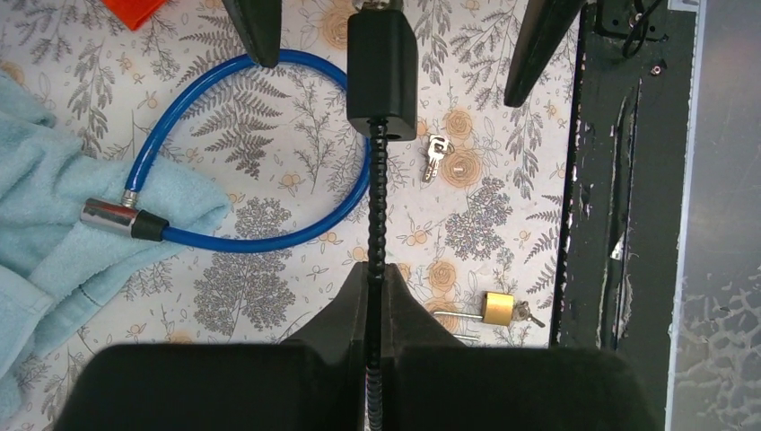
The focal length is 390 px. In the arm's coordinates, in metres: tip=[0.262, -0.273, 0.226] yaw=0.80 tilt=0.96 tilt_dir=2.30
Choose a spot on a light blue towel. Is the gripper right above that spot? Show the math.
Light blue towel: at (70, 262)
Going straight down, the gripper lands at: (357, 257)
Error right in the image ≈ -0.230 m
Error up in the image ≈ -0.004 m
Image right, in the arm's axes = (cos(yaw), sin(yaw)) = (cos(0.80), sin(0.80)) = (0.697, 0.717)
Image up, in the arm's axes = (-sin(yaw), cos(yaw)) = (-0.717, 0.697)
Move = error right × image right + error up × image up = -0.230 × (0.697, 0.717) + (-0.004) × (-0.717, 0.697) = (-0.157, -0.168) m
Goal = tip + move = (0.262, -0.273) + (-0.157, -0.168) = (0.105, -0.441) m
Distance to move = √((-0.157)² + (-0.168)²) = 0.230 m
Lined up (within 0.02 m)? 0.230 ≥ 0.02, so no
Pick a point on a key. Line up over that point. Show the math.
Key: at (440, 144)
Going straight down, the gripper lands at: (357, 257)
Error right in the image ≈ 0.076 m
Error up in the image ≈ 0.107 m
Image right, in the arm's axes = (cos(yaw), sin(yaw)) = (cos(0.80), sin(0.80)) = (0.697, 0.717)
Image up, in the arm's axes = (-sin(yaw), cos(yaw)) = (-0.717, 0.697)
Move = error right × image right + error up × image up = 0.076 × (0.697, 0.717) + 0.107 × (-0.717, 0.697) = (-0.024, 0.129) m
Goal = tip + move = (0.262, -0.273) + (-0.024, 0.129) = (0.238, -0.144) m
Distance to move = √((-0.024)² + 0.129²) = 0.131 m
Lined up before moving (within 0.02 m)? 0.131 ≥ 0.02, so no
